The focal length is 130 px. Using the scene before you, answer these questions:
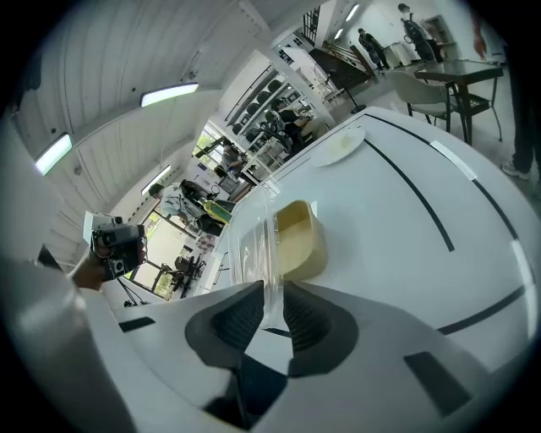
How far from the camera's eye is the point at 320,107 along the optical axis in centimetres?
250.1

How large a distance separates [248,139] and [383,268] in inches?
151.55

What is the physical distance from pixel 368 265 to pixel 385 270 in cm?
1.9

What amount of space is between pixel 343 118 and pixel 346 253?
3.93 metres

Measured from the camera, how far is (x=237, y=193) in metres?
5.09

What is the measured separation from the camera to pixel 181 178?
14.289 feet

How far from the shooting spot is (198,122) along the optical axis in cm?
307.0

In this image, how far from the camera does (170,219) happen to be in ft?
13.42

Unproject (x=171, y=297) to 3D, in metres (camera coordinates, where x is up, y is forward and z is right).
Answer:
(-2.595, 3.131, -3.315)

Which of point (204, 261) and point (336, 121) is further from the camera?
point (204, 261)

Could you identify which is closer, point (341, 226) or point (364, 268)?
point (364, 268)

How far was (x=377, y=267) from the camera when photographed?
0.367ft

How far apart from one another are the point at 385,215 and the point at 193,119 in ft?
14.98

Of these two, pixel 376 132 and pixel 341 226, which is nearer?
pixel 341 226

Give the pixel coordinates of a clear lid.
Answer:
(254, 244)

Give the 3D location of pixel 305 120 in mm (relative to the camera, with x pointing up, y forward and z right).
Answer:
(1738, 1910, 591)

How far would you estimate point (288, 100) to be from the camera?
7.525 feet

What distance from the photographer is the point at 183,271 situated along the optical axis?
310.1cm
